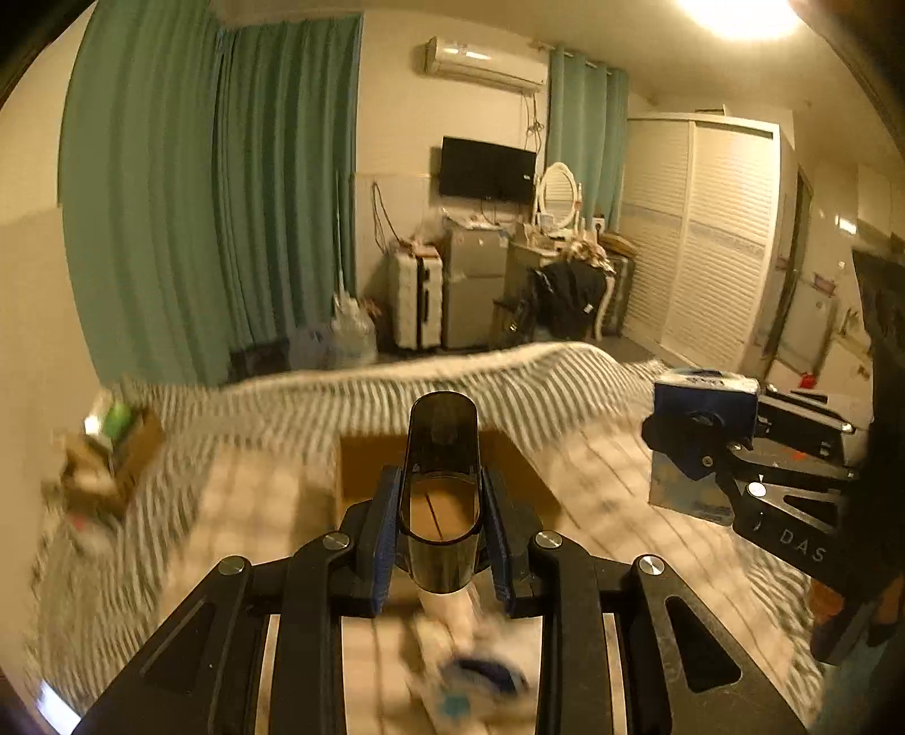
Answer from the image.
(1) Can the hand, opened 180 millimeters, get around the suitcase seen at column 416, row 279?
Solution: No
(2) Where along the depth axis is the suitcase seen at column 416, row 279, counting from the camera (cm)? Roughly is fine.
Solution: 196 centimeters
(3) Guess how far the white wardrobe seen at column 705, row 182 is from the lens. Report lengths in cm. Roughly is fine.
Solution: 161 centimeters
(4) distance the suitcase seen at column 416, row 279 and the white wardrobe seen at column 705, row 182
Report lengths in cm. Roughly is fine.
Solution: 224 centimeters
